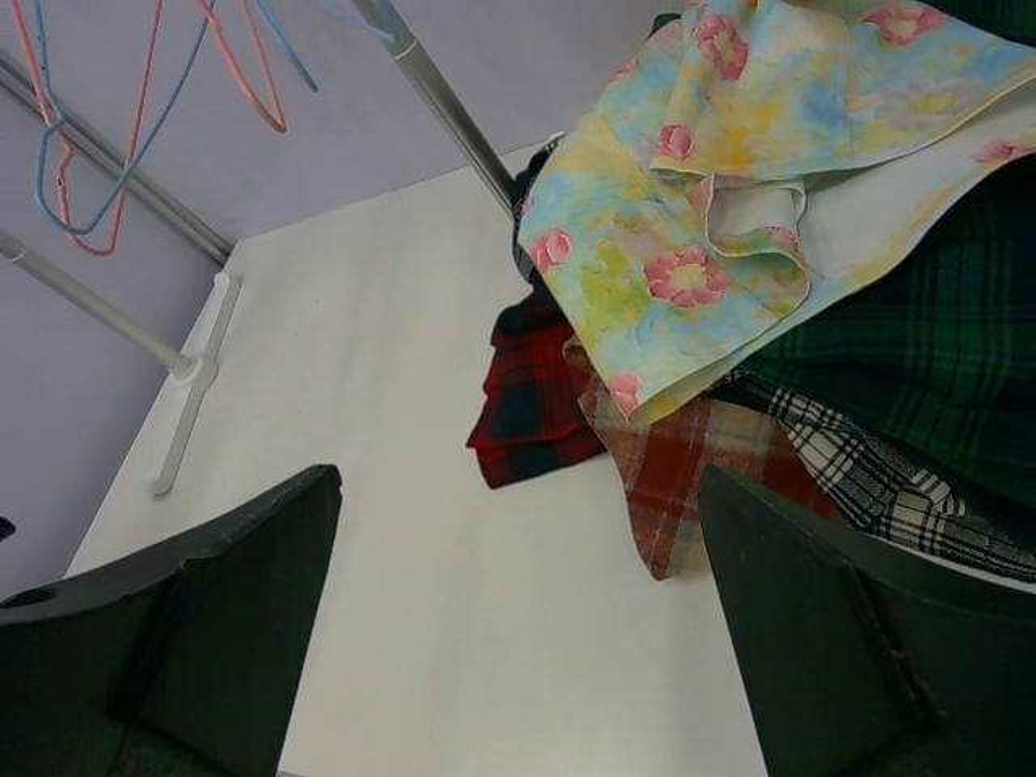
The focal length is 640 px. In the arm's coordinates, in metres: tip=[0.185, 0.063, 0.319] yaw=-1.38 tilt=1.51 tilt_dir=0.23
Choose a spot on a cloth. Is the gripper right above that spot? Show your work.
Cloth: at (530, 433)
Where the gripper would land: (760, 700)
Offset right in the image ≈ -0.130 m
Offset up in the image ≈ 0.203 m
Image right, in the arm's axes = (cos(yaw), sin(yaw)) = (cos(-1.38), sin(-1.38)) = (0.190, -0.982)
Image up, in the arm's axes = (-sin(yaw), cos(yaw)) = (0.982, 0.190)
Move = offset right × image right + offset up × image up = -0.130 × (0.190, -0.982) + 0.203 × (0.982, 0.190) = (0.175, 0.166) m
New position = tip + move = (0.185, 0.063) + (0.175, 0.166) = (0.360, 0.229) m
Distance to move = √(0.175² + 0.166²) = 0.241 m
Lined up (within 0.02 m)? 0.241 ≥ 0.02, so no
